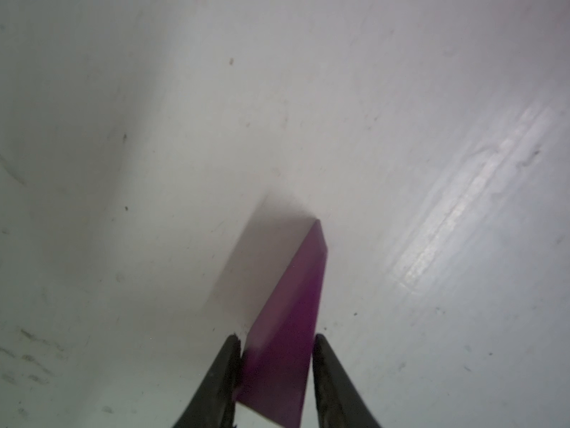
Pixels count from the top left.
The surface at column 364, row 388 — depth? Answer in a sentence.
The surface at column 364, row 388 sits about 0.112 m away.
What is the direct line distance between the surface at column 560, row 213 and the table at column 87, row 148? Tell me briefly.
About 0.174 m.
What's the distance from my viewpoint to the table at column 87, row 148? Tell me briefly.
Close to 0.089 m.
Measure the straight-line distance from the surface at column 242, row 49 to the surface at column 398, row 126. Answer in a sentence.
The distance is about 0.058 m.
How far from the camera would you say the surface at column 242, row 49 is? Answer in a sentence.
The depth is 0.078 m.
